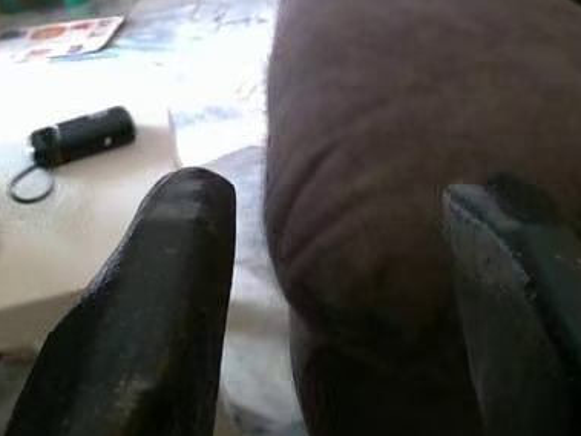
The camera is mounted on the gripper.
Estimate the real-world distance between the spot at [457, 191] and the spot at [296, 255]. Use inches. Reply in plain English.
Close to 6.1 inches.
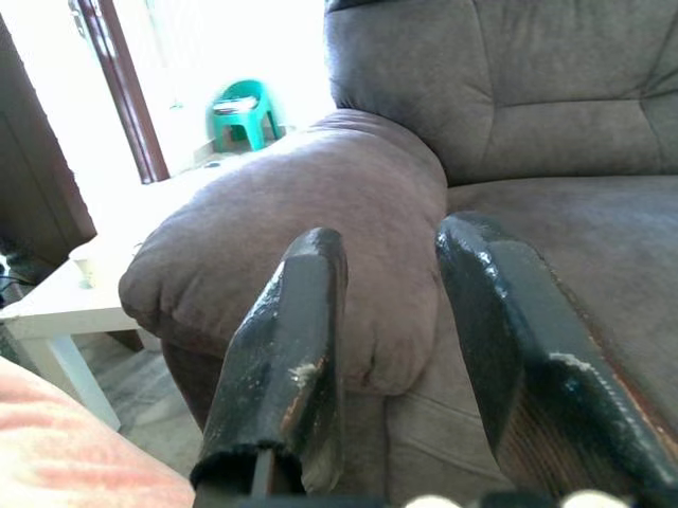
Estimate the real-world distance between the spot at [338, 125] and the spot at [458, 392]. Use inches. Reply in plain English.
Close to 18.1 inches.
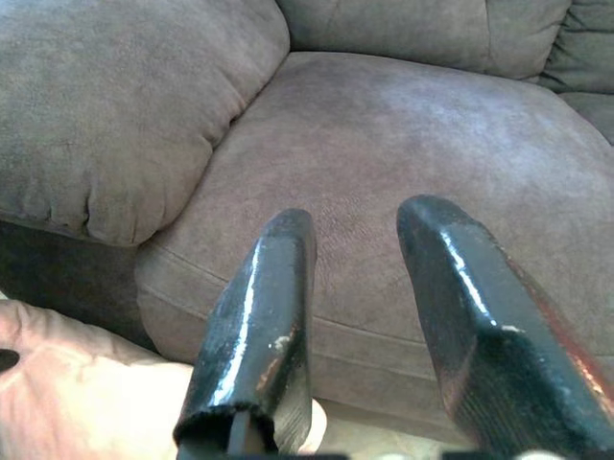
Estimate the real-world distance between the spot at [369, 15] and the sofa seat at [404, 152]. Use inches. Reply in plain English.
Close to 13.4 inches.
